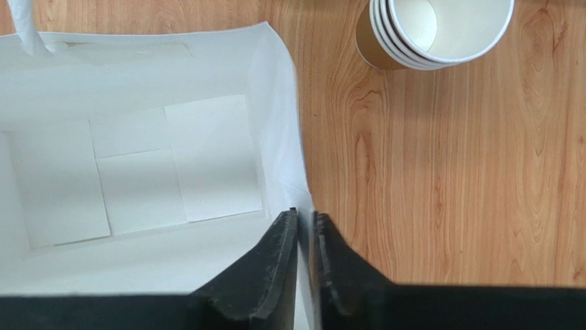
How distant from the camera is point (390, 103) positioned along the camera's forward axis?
1.336ft

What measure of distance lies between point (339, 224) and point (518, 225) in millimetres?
198

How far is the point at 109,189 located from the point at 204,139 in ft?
0.310

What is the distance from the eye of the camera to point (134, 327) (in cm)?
3.3

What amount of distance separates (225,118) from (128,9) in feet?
0.415

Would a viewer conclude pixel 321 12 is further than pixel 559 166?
No

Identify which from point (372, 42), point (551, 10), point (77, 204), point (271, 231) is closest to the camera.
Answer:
point (271, 231)

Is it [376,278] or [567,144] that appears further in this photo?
[567,144]

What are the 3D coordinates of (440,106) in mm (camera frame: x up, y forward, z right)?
(59, 414, 148)

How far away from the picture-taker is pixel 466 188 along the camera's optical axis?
1.394ft

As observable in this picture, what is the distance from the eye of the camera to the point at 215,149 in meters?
0.380

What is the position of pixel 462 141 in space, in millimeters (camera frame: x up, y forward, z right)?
(24, 420, 174)

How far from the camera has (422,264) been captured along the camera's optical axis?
0.425 metres

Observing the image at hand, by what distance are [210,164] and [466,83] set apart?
266 mm

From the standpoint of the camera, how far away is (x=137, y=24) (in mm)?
371

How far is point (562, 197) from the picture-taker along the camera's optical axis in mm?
441

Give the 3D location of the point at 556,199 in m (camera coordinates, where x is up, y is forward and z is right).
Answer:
(-0.037, 0.440, 0.287)

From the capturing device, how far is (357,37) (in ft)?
1.242

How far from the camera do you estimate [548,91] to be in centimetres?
42.9

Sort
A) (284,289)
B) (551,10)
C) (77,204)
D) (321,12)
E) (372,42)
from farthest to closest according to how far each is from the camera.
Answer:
(551,10) → (321,12) → (77,204) → (372,42) → (284,289)

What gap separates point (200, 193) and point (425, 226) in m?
0.228

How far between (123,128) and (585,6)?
18.87 inches

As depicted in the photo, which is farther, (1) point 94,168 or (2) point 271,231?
(1) point 94,168
